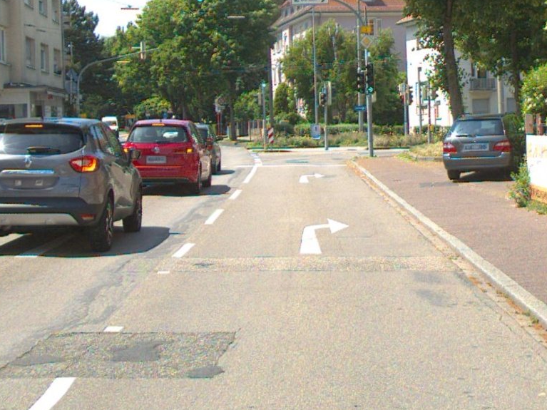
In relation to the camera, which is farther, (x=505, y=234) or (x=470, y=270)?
(x=505, y=234)

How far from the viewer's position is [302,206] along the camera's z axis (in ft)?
72.0

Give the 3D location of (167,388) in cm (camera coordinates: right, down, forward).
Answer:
(-61, 103, 696)

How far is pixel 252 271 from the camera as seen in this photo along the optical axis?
12274 mm

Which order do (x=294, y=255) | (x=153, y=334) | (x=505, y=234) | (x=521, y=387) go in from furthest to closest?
(x=505, y=234) > (x=294, y=255) > (x=153, y=334) > (x=521, y=387)

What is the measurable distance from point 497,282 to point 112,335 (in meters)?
4.18

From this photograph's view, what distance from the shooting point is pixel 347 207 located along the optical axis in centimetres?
2196

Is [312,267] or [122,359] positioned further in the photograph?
[312,267]

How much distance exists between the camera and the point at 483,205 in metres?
20.1

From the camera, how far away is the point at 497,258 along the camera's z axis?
12832 mm

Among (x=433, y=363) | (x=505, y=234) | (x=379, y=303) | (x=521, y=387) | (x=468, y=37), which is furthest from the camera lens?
(x=468, y=37)

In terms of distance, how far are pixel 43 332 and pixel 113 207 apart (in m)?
5.75

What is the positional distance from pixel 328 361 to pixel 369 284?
363 centimetres

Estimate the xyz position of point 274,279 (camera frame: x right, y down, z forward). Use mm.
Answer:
(18, 701, 11575)

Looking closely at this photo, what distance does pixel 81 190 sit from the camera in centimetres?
1370

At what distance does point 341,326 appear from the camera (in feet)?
29.5

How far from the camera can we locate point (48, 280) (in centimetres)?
1199

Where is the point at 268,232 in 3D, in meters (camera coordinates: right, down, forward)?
(-0.06, 0.37, 16.75)

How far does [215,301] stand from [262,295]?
477 millimetres

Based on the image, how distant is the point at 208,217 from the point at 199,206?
8.73ft

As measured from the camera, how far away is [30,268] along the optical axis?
12922 mm

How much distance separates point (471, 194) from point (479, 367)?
53.1 feet

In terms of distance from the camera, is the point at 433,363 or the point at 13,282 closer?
the point at 433,363
